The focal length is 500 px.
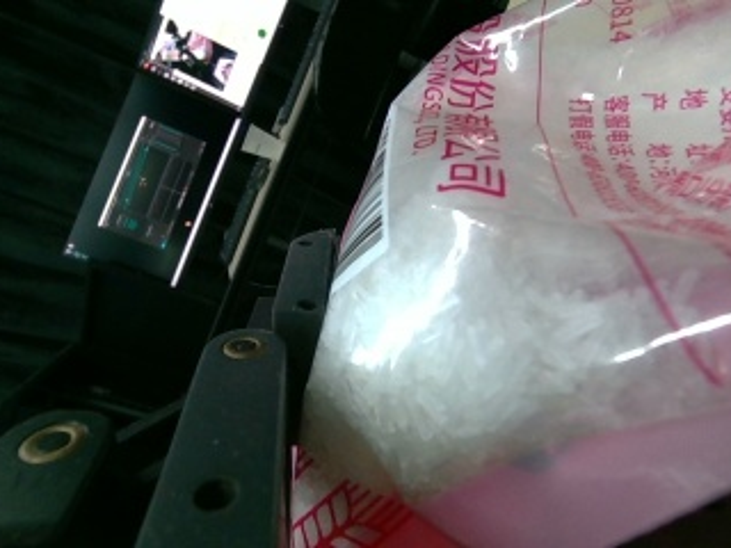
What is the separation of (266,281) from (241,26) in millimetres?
875

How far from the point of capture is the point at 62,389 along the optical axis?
1.622 meters

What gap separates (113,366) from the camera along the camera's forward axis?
173.2 centimetres

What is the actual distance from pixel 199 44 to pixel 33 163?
2.701 ft

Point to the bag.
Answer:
(585, 284)

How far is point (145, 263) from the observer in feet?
5.357

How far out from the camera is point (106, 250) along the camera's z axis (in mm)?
1609

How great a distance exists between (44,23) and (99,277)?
40.16 inches

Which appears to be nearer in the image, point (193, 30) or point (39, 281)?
point (193, 30)

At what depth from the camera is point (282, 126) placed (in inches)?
57.95

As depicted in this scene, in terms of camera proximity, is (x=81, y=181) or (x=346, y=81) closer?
(x=346, y=81)

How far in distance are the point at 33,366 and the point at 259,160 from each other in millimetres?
1290

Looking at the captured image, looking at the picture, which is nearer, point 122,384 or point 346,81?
point 346,81

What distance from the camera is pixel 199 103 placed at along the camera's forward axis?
1635 millimetres

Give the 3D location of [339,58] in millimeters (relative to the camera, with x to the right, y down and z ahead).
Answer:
(-61, -500, 1144)

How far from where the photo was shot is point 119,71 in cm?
186.4

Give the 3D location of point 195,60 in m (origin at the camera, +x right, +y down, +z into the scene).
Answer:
(-0.571, -0.716, 1.648)

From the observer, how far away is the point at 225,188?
1.668m
